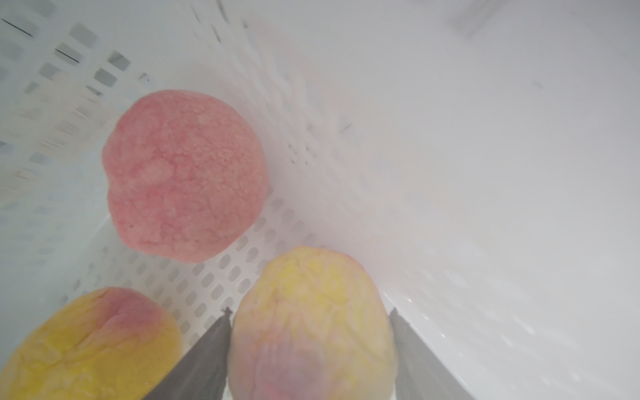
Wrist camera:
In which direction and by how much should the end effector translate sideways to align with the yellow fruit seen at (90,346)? 3.9 inches left
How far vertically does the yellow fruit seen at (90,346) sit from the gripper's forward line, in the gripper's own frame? 0.5 inches down
